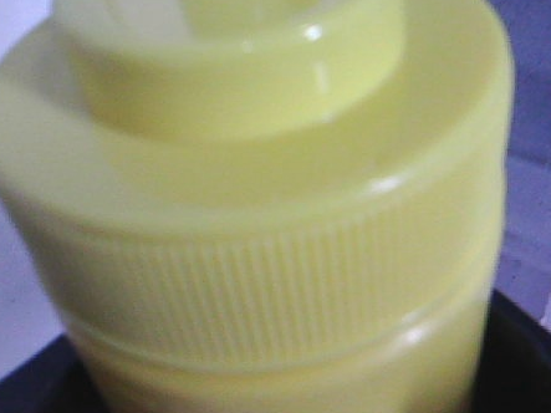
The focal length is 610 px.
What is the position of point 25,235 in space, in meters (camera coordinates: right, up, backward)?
(-0.025, -0.003, -0.063)

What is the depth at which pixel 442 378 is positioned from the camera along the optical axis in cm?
8.2

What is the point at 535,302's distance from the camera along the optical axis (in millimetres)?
932

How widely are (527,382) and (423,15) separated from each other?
0.05 m

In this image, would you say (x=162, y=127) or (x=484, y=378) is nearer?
(x=162, y=127)

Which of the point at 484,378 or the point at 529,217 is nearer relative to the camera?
the point at 484,378

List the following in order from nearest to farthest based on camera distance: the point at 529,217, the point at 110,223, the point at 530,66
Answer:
the point at 110,223, the point at 530,66, the point at 529,217

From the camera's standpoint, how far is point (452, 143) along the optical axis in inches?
2.42

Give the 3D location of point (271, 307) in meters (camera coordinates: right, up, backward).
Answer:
(0.000, -0.010, -0.060)

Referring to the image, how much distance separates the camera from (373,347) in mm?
68

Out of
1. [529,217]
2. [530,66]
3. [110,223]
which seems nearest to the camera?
[110,223]

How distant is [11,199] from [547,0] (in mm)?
473

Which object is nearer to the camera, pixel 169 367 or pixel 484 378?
pixel 169 367

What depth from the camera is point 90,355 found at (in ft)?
0.24

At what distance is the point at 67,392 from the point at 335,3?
60mm

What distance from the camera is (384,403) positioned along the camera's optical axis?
74 mm

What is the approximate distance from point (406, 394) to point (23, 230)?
1.91 inches

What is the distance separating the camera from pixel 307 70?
0.06 metres

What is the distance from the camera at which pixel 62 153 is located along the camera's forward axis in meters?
0.06

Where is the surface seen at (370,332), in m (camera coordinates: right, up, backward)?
(0.010, -0.013, -0.066)

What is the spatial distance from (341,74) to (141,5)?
0.02 metres

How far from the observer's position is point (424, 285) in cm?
6.7

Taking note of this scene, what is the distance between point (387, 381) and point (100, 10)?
5.2cm
